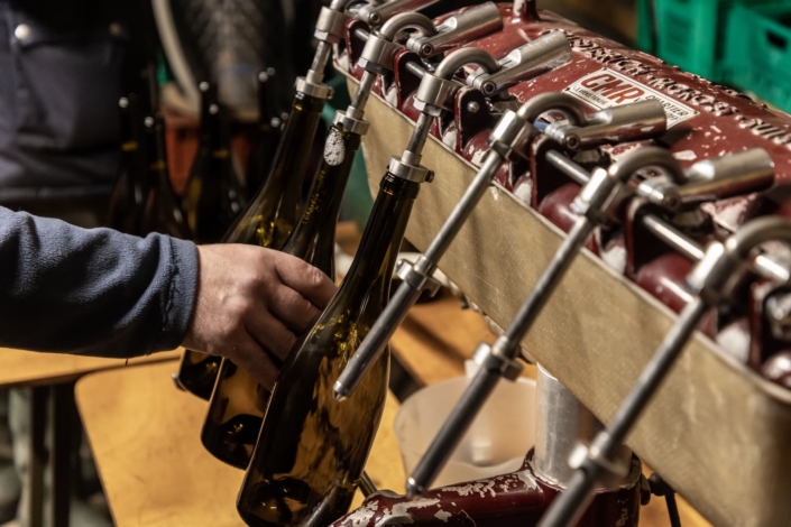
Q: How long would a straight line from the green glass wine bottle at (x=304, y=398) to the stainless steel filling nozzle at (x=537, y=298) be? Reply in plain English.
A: From the green glass wine bottle at (x=304, y=398) to the stainless steel filling nozzle at (x=537, y=298) it is 410 millimeters.
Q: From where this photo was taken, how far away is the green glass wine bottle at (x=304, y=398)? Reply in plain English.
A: The green glass wine bottle at (x=304, y=398) sits 1134 millimeters from the camera.
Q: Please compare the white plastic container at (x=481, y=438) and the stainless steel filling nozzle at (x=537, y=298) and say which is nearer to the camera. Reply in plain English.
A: The white plastic container at (x=481, y=438) and the stainless steel filling nozzle at (x=537, y=298) differ in depth, and the closer of them is the stainless steel filling nozzle.
